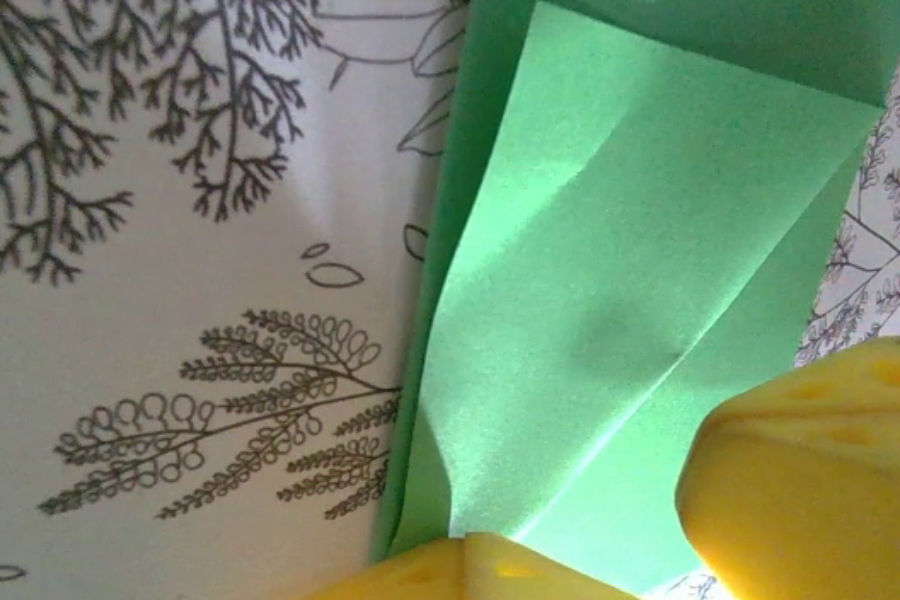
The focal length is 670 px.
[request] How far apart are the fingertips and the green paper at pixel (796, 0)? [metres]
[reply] 0.10
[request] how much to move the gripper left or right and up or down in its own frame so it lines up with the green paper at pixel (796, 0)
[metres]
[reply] right by 0.05 / up by 0.07
